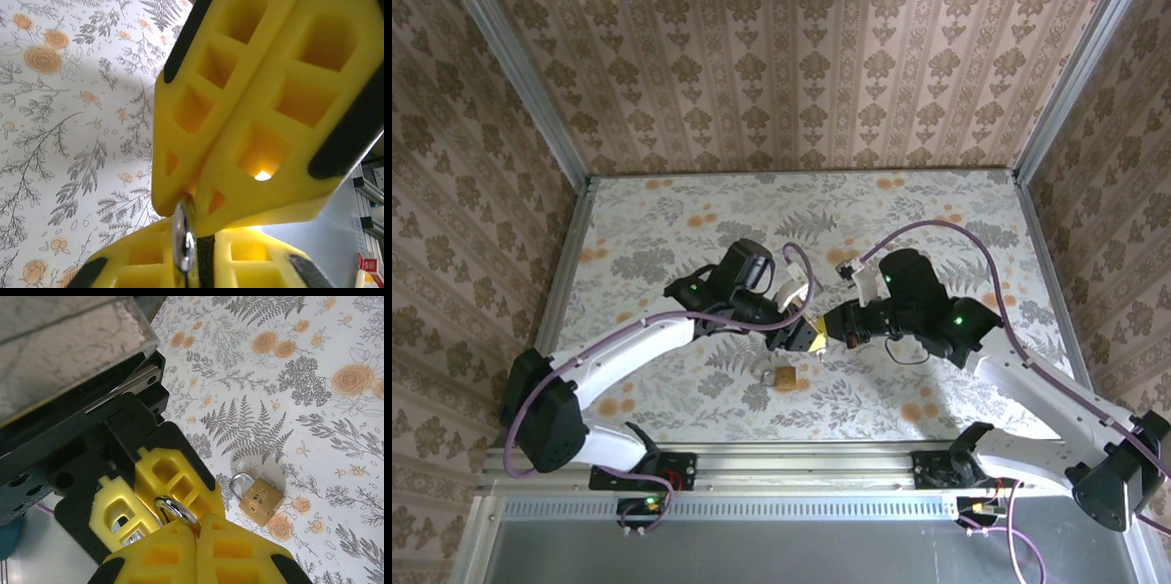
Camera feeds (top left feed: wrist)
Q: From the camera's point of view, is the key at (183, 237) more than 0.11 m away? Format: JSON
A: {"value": false}
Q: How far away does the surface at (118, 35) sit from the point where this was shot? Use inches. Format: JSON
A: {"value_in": 14.6}
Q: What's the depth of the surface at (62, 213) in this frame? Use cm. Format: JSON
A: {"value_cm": 24.0}
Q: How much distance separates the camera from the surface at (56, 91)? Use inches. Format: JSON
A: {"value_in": 11.1}
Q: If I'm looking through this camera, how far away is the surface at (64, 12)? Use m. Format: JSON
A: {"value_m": 0.328}
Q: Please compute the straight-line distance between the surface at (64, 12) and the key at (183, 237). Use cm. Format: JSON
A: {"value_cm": 38.6}
